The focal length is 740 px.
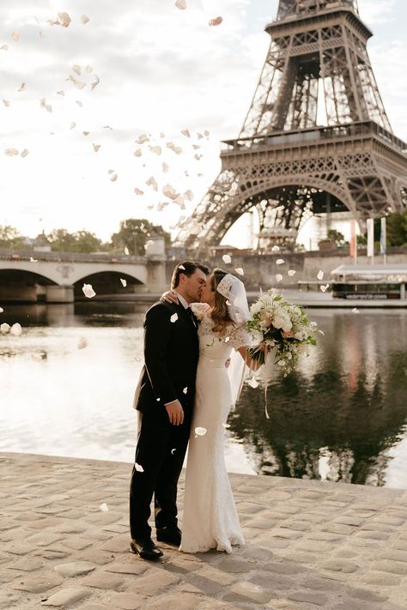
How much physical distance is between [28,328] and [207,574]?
30.7 meters

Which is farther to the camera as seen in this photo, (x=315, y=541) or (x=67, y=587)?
(x=315, y=541)

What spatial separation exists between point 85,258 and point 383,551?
55.9m

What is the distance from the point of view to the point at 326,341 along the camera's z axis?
26.4 m

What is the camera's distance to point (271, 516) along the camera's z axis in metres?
5.66

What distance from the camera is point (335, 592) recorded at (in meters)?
4.07

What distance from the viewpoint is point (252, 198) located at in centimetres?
6862

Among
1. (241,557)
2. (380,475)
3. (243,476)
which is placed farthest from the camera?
(380,475)

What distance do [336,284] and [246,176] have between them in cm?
1924

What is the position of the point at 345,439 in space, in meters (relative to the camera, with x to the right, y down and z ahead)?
(2.05, 1.94, 10.70)

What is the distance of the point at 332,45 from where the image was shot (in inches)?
2603

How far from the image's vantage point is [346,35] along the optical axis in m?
65.8

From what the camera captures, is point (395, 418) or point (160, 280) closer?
point (395, 418)

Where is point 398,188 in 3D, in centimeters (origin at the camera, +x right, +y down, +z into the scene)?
(1689, -1009, 6412)

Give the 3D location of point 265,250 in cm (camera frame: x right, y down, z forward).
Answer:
(585, -508, 6969)

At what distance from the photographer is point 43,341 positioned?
26.9 meters

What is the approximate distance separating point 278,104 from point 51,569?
224 feet

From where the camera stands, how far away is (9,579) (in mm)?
4227

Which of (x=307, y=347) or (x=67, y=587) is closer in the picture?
(x=67, y=587)

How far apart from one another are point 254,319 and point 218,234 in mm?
61127

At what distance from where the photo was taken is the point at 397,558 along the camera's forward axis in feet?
15.3

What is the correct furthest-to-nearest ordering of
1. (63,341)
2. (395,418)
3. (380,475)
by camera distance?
(63,341), (395,418), (380,475)

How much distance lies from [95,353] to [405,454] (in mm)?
14088
